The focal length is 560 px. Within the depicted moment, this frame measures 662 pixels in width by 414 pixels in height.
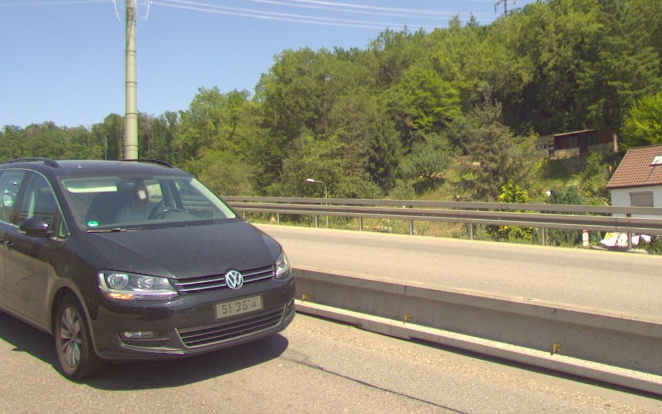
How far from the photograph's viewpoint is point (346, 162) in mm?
68177

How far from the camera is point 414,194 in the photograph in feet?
230

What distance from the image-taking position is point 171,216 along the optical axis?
632 centimetres

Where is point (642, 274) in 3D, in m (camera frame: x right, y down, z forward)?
(4.79, 1.02, 8.29)

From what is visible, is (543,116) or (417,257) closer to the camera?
(417,257)

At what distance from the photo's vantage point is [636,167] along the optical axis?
3919 cm

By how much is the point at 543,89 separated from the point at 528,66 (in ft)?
16.5

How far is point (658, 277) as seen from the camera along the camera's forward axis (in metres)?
8.09

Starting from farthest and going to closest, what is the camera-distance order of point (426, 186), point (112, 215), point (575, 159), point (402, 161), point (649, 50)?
point (402, 161), point (426, 186), point (575, 159), point (649, 50), point (112, 215)

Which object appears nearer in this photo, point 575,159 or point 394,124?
point 575,159

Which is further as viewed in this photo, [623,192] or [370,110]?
[370,110]

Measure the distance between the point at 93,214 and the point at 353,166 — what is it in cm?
6274

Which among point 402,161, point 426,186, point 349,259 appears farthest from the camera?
point 402,161

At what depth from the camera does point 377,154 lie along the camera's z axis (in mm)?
72036

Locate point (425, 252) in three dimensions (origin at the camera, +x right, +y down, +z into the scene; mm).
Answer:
(1968, 926, 11625)

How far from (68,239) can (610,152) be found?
63.7 metres

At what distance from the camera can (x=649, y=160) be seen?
128 ft

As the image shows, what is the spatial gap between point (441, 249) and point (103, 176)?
25.0 feet

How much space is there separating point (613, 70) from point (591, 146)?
36.3ft

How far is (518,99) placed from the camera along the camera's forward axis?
7673 cm

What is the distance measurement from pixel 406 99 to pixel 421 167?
48.7 ft

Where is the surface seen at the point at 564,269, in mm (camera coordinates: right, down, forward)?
(3819, 1007, 8933)

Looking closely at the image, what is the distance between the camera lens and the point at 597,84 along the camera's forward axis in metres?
56.1
